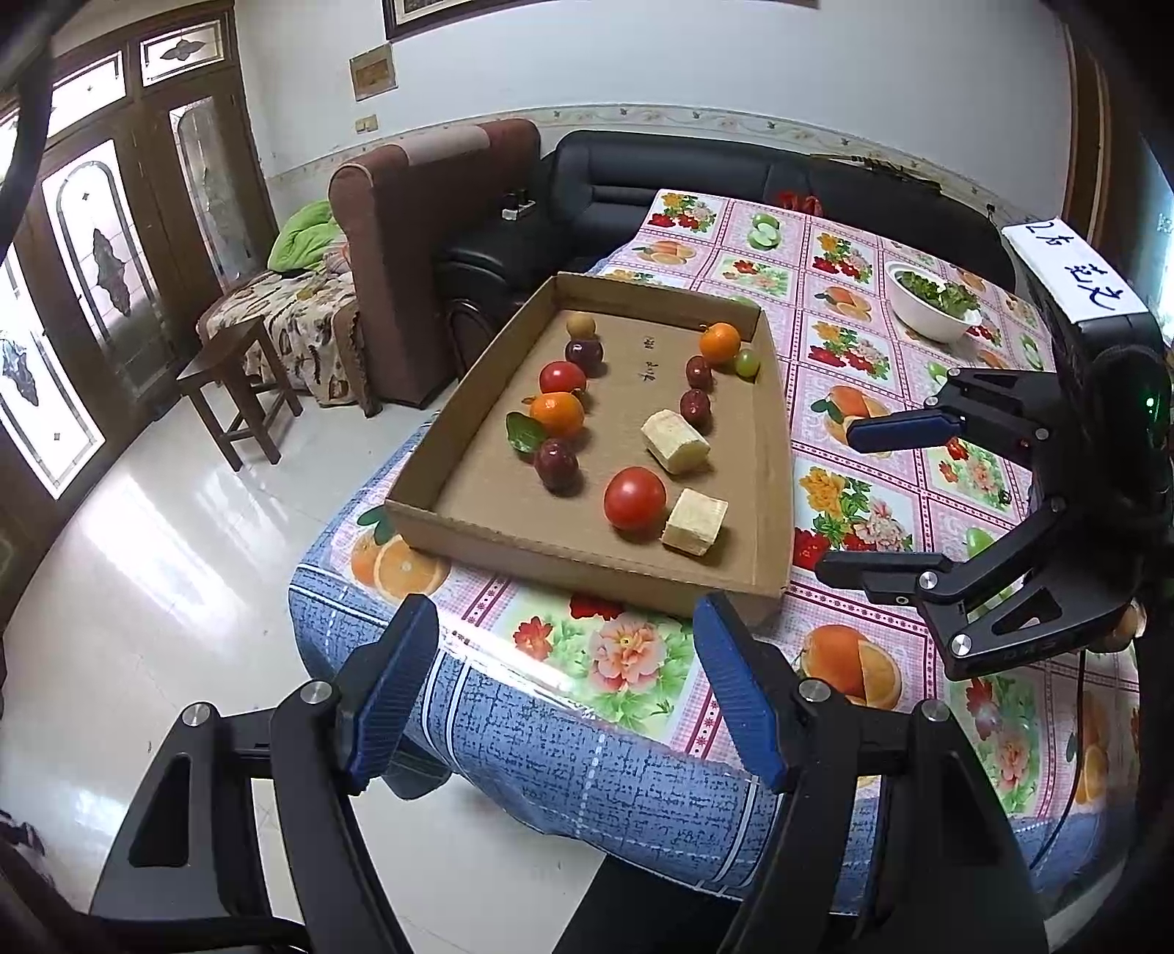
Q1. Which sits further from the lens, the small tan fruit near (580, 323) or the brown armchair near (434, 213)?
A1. The brown armchair.

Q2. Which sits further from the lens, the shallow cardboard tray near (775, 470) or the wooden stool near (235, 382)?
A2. The wooden stool.

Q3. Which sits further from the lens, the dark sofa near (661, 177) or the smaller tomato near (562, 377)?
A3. The dark sofa.

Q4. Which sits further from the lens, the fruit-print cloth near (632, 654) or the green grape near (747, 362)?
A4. The green grape.

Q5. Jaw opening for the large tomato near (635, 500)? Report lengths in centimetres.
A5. Approximately 3 cm.

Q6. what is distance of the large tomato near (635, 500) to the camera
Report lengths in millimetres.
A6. Approximately 222 mm.

